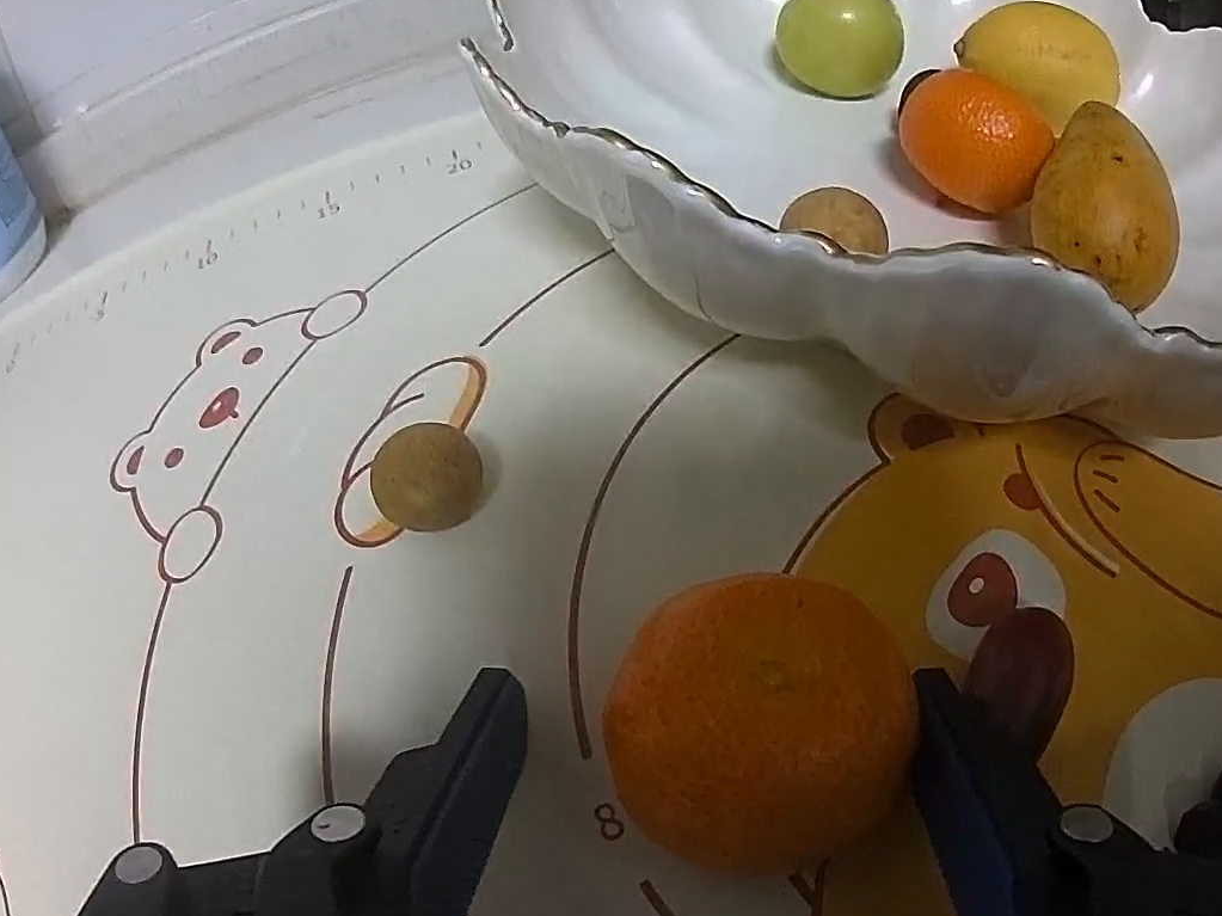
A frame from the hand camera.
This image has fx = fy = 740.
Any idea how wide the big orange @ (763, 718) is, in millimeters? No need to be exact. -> 44
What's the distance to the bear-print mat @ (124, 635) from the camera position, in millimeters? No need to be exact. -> 128
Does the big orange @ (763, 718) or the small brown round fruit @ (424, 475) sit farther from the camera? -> small brown round fruit
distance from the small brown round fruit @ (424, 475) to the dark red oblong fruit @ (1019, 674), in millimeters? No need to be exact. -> 114
